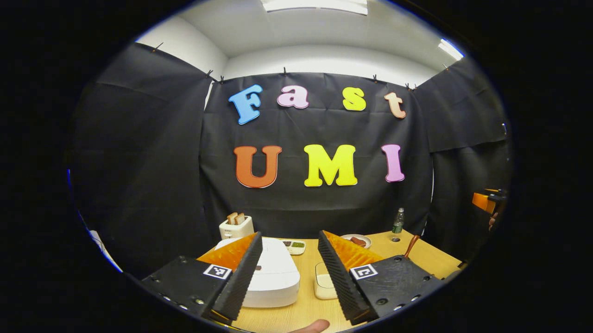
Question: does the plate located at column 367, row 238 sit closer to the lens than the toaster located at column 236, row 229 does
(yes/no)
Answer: No

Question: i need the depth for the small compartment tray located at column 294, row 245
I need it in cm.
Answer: 68.0 cm

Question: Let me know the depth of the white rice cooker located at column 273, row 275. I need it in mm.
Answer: 253 mm

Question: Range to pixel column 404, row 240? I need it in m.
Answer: 0.570 m

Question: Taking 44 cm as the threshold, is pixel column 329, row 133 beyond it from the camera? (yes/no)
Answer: Yes

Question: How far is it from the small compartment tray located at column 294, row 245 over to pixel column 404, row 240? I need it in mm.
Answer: 628 mm

